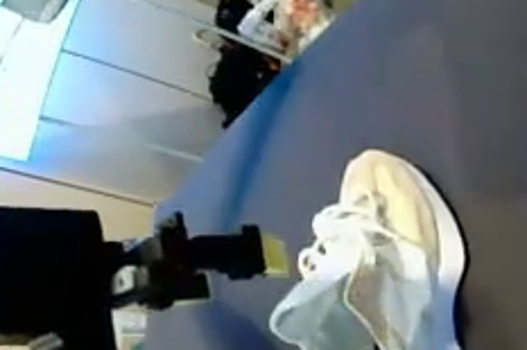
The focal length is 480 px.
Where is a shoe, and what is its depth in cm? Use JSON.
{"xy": [367, 305], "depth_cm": 33.9}
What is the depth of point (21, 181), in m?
1.953
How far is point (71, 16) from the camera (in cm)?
169.4
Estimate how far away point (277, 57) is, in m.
2.528
